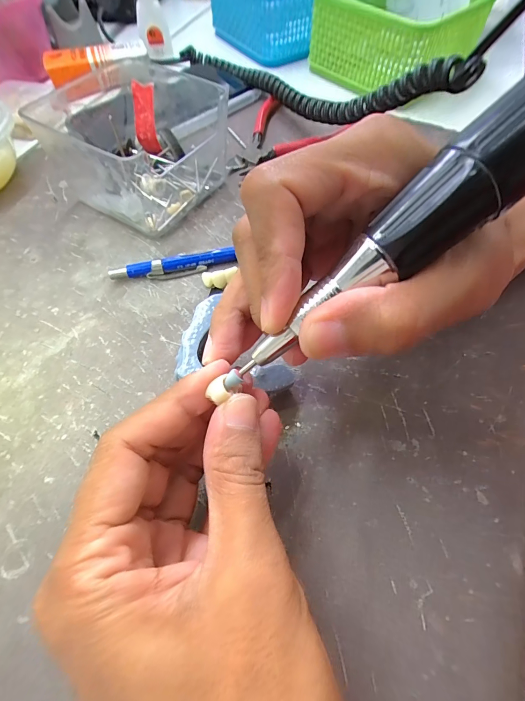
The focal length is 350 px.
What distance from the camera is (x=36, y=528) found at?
15.4 centimetres

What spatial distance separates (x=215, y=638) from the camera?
83 mm

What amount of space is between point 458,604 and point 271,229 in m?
0.162

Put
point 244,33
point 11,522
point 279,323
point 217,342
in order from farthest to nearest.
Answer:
1. point 244,33
2. point 11,522
3. point 217,342
4. point 279,323

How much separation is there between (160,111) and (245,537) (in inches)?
11.75

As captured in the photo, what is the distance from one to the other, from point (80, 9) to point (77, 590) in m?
0.516

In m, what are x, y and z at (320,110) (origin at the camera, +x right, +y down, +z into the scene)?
(0.046, -0.189, 0.275)

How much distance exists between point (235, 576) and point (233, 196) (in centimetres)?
25.2

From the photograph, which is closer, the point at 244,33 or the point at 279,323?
the point at 279,323

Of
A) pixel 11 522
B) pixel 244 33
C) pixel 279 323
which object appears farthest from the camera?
pixel 244 33

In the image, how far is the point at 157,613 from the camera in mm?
89

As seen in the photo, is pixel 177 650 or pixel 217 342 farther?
pixel 217 342

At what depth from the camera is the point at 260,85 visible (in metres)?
0.327

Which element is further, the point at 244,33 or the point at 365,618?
the point at 244,33

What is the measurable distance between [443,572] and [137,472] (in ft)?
0.435

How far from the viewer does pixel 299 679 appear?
80 mm

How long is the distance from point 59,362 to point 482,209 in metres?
0.206

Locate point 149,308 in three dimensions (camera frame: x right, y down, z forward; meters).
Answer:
(-0.069, -0.026, 0.214)

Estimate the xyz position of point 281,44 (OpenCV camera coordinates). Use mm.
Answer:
(20, -320, 365)

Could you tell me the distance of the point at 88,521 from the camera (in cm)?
9.8

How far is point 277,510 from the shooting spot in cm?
15.8

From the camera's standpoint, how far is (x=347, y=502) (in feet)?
0.524

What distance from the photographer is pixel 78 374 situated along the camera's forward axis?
0.191 metres
